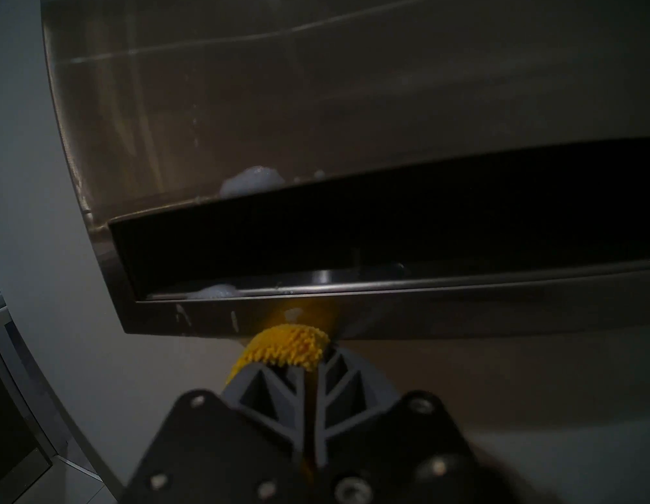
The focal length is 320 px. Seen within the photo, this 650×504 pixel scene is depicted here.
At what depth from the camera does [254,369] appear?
0.287 ft

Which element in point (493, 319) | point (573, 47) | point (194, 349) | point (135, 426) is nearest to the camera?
point (573, 47)

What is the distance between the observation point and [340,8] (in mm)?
69

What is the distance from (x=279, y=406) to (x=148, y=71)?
0.109m

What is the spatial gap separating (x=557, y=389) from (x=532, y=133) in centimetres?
13.0

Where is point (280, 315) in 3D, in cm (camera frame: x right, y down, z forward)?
(-1.6, 2.3, 11.1)

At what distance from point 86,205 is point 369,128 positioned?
11.9cm

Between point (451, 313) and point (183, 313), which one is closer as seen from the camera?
point (451, 313)

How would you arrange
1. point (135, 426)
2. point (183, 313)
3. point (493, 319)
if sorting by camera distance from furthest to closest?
point (135, 426), point (183, 313), point (493, 319)

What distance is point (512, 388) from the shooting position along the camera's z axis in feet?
0.465

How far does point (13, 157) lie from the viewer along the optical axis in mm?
190

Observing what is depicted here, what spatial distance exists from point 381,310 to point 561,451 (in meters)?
0.147

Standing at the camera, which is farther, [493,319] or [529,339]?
[529,339]

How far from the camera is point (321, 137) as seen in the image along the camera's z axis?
8.4 cm

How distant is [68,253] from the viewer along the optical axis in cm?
19.9

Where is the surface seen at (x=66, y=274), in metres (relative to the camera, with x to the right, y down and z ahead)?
(-0.194, 0.017, 0.208)

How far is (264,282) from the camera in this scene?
115 mm

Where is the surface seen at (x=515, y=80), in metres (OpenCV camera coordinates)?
(0.043, -0.038, 0.065)

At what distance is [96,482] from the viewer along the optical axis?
3.750 feet

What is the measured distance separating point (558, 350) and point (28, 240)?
360 millimetres

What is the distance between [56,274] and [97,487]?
158.6cm

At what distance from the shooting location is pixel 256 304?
11.2 centimetres

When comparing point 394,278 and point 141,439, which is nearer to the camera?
point 394,278
